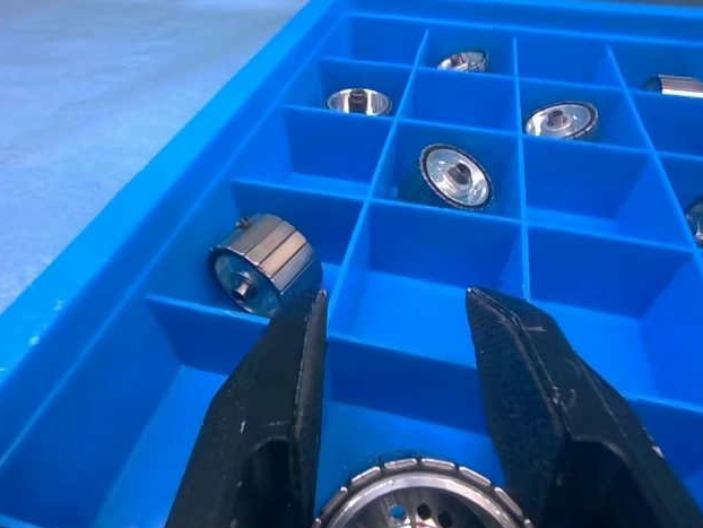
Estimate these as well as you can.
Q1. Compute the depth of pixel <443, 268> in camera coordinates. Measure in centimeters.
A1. 16.3 cm from the camera.

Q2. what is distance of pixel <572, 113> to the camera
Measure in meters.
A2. Pixel <572, 113> sits about 0.204 m away.

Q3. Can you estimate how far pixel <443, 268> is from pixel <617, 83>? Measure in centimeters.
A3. Just about 13.9 cm.

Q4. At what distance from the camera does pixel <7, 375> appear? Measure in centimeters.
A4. 8.2 cm from the camera.

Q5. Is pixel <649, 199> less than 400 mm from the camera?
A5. yes

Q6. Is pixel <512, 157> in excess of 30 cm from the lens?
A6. no

